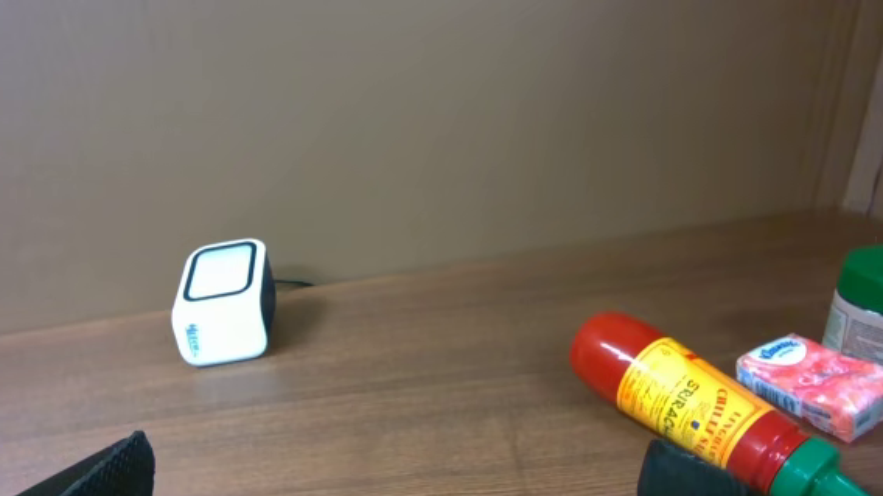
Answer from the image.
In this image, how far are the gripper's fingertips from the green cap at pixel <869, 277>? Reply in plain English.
38.2 centimetres, roughly.
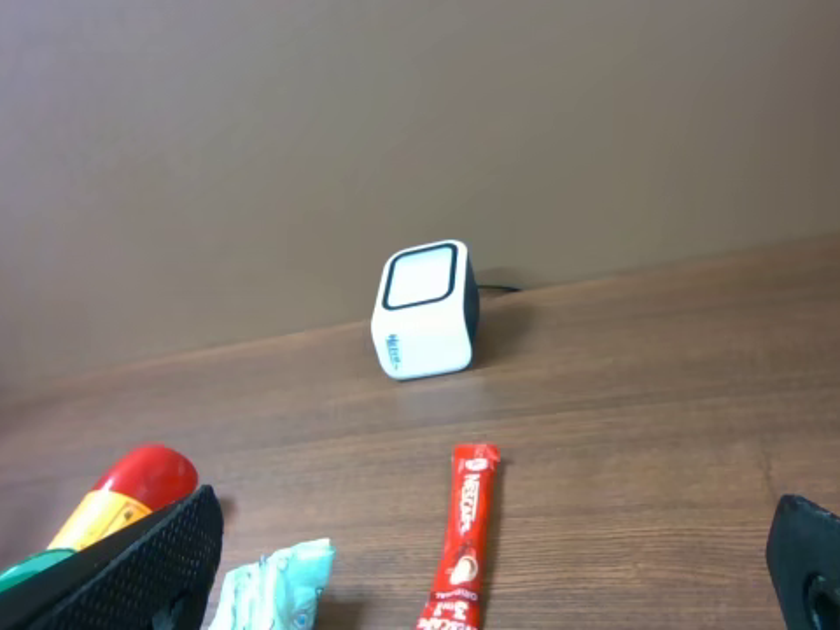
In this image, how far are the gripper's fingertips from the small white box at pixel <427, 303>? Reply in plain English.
42.3 centimetres, roughly.
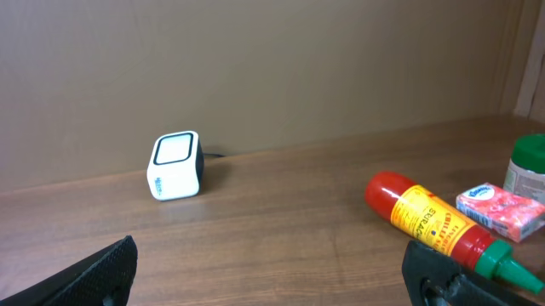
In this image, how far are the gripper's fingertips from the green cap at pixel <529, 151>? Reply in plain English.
38.3 centimetres, roughly.
